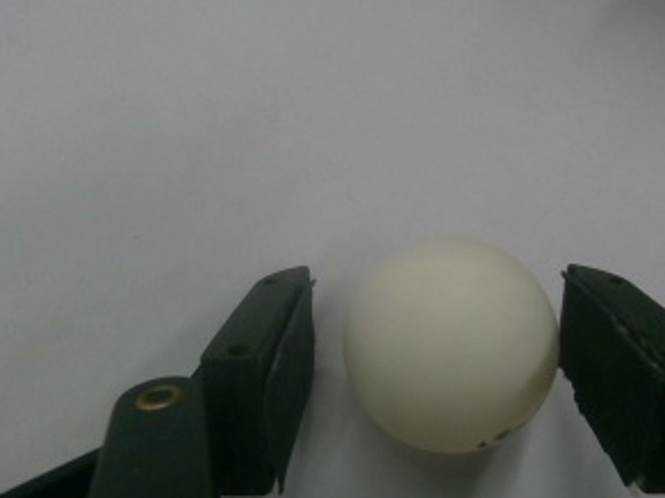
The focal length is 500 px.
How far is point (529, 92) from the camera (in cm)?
17.6
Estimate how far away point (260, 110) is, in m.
0.148
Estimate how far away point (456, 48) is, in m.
0.181
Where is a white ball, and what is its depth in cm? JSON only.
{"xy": [452, 324], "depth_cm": 8.4}
